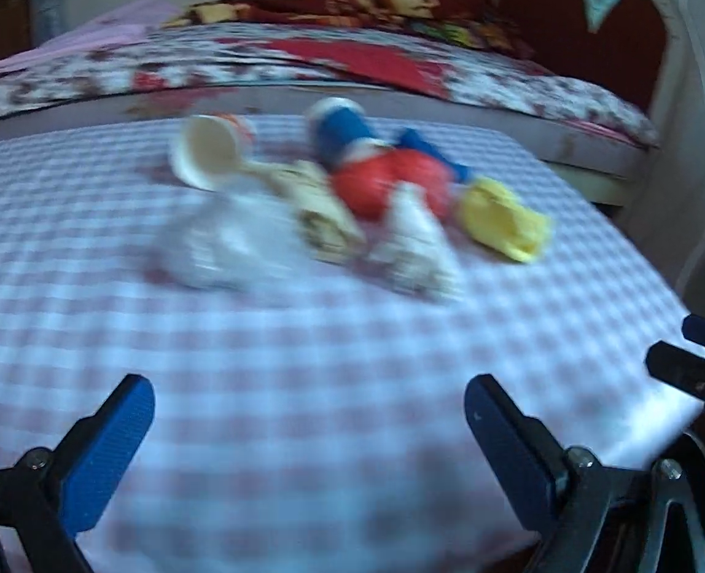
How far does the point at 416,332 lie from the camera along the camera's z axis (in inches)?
9.16

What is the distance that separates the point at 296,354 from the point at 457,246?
172mm

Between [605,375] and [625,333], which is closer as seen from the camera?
[605,375]

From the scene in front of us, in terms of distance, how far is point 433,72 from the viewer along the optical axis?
0.592 m

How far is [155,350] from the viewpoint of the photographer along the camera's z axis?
19.0 cm

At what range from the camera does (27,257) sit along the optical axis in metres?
0.217

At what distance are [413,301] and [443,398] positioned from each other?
75 mm

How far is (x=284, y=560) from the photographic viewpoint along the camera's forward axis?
0.413 ft

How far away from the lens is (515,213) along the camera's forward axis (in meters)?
0.281

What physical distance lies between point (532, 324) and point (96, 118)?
640mm

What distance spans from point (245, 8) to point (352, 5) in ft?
1.517

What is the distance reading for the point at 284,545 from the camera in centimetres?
13.1

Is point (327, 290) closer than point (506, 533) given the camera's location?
No

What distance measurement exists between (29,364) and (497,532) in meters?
0.270

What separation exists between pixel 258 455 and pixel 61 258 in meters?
0.214

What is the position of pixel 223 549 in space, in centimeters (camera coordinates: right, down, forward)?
(-5.0, 11.2, 12.4)

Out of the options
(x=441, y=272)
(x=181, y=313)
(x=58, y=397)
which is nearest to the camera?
(x=58, y=397)

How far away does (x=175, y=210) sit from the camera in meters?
0.291

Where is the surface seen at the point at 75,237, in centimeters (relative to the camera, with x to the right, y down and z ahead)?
(-22.4, -3.9, 24.5)

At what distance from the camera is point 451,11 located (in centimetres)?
112.0

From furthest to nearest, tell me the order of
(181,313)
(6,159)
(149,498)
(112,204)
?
(6,159)
(112,204)
(181,313)
(149,498)

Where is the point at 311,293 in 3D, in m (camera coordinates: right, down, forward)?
(-0.027, 0.004, 0.245)

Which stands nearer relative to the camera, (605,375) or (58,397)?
(58,397)
